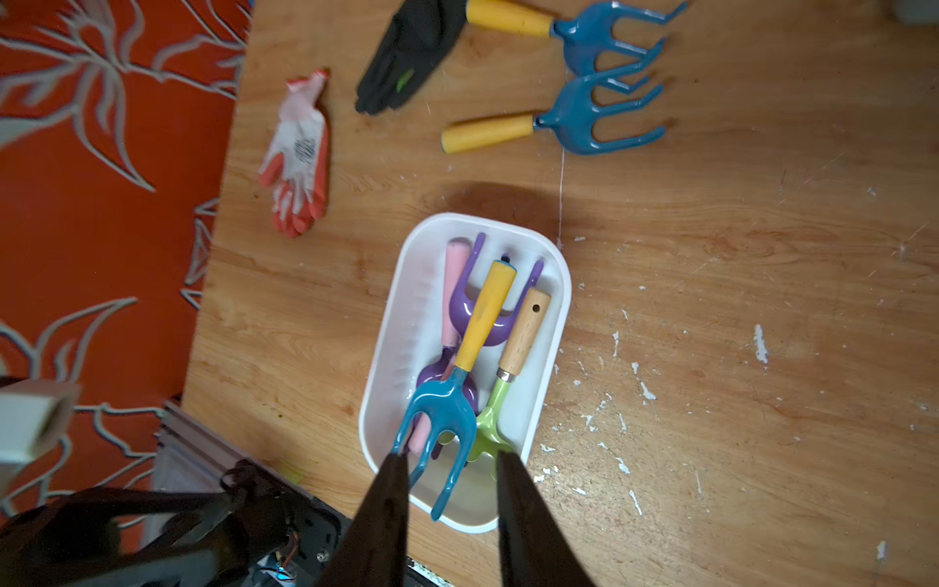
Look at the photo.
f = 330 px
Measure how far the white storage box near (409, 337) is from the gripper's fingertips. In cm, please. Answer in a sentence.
The Euclidean distance from the gripper fingertips to the white storage box is 27.2 cm.

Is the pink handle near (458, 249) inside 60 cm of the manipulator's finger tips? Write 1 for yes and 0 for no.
1

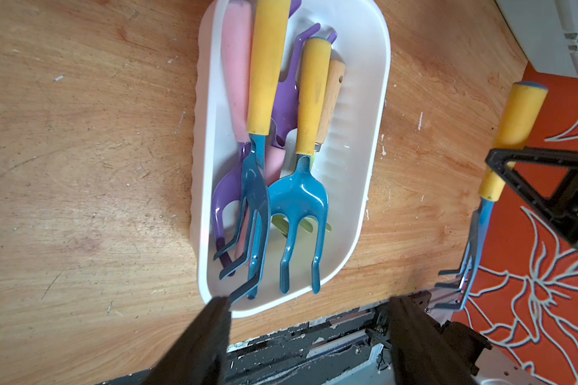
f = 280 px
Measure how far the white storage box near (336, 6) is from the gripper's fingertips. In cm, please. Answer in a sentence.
The Euclidean distance from the gripper fingertips to the white storage box near (336, 6) is 21.4 cm.

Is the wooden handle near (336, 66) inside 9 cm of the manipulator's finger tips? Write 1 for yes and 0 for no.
0

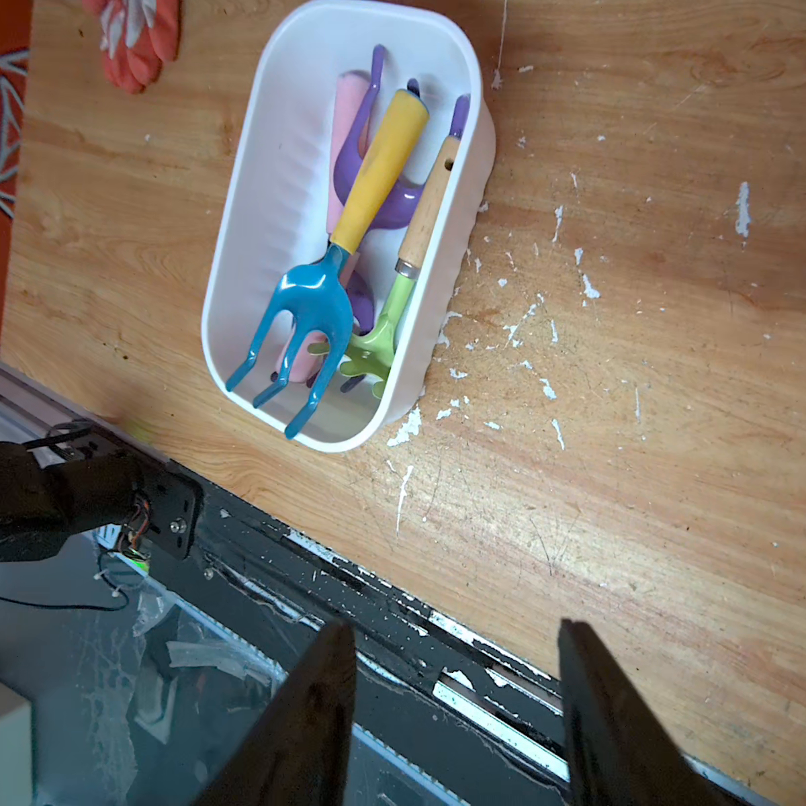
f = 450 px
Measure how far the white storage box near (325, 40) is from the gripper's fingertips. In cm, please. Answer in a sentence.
The Euclidean distance from the gripper fingertips to the white storage box near (325, 40) is 34.6 cm.

